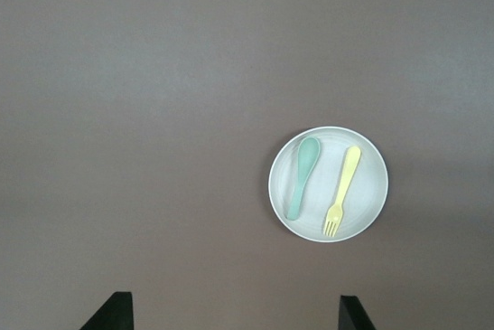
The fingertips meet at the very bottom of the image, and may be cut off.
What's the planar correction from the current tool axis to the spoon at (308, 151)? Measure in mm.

right 93, then up 77

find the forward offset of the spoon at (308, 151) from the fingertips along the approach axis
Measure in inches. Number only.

17.0

